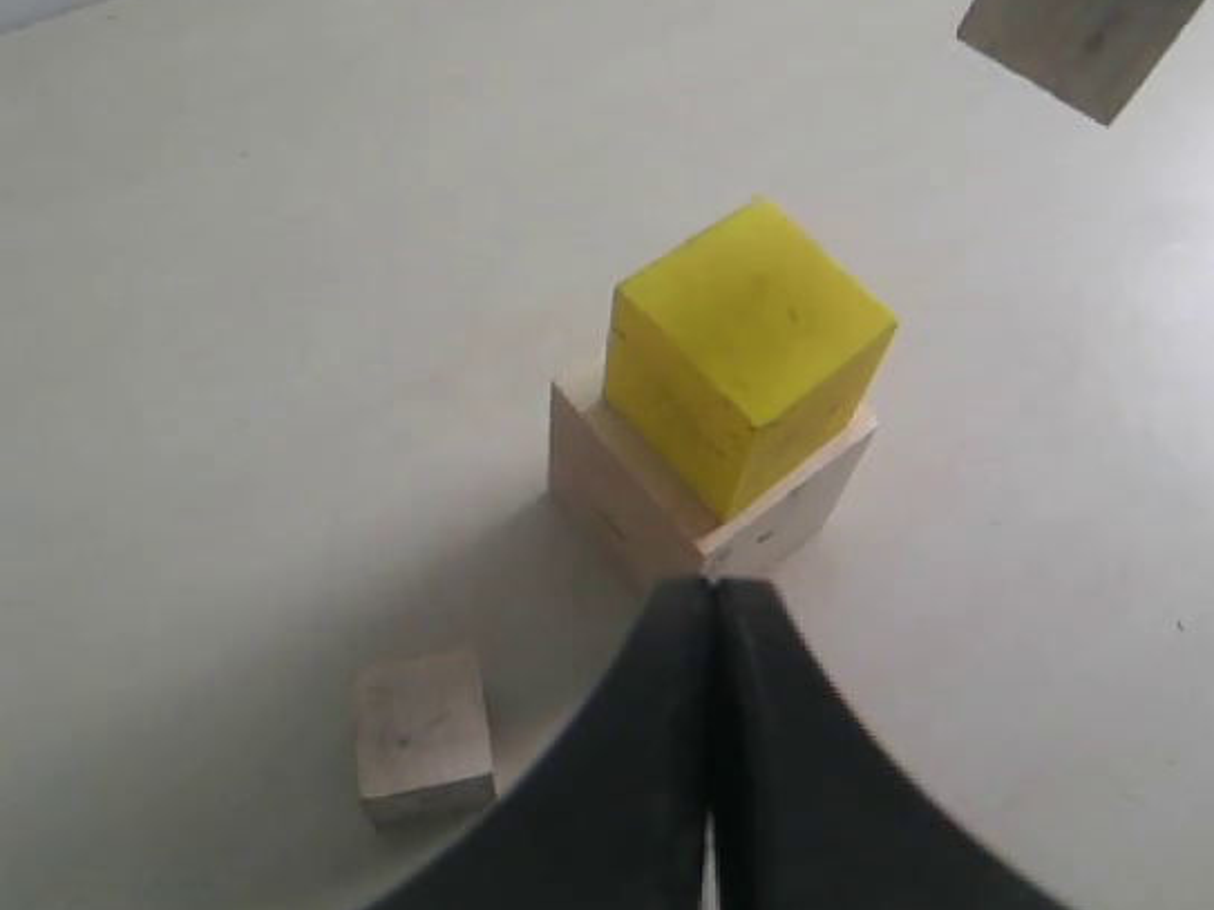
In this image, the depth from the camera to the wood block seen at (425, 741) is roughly 33.6 cm.
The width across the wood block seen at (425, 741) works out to 3.8 cm.
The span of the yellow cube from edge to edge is 8.1 cm.
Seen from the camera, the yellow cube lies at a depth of 30.7 cm.
